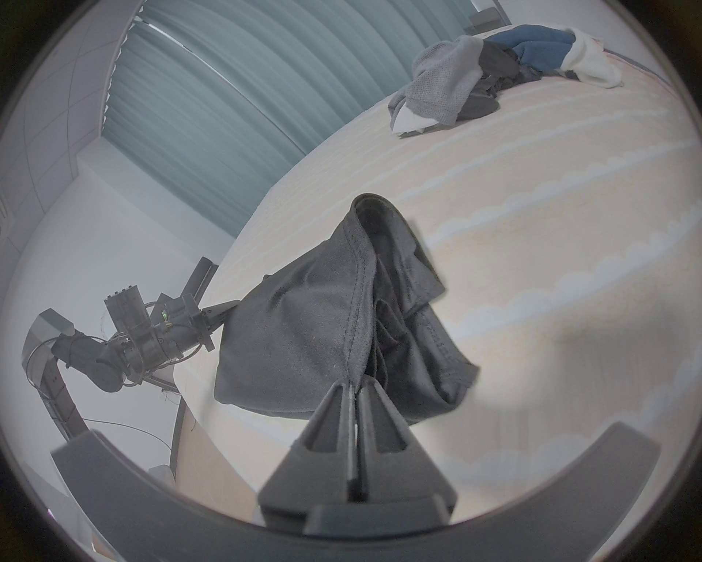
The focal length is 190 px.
### Can you tell how far point (445, 309) is from the camera (cm)? A rough figure will do. Tell me briefly.
It's roughly 11 cm from the lens.

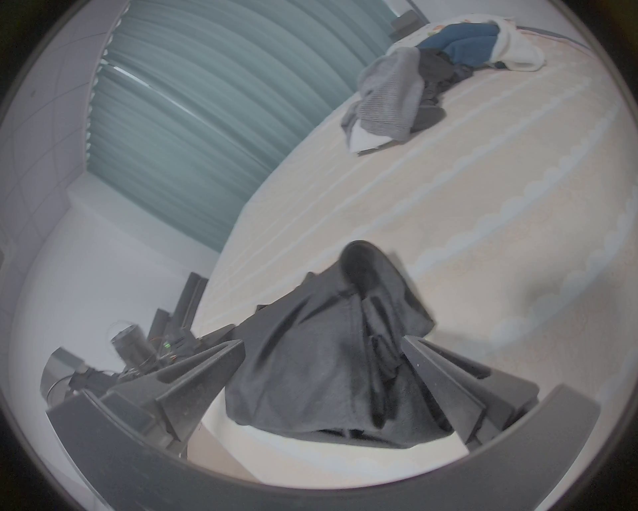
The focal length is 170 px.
### Can you tell how far point (260, 233) is from the camera (cm)? A rough figure will do. Tell me briefly.
It's roughly 55 cm from the lens.

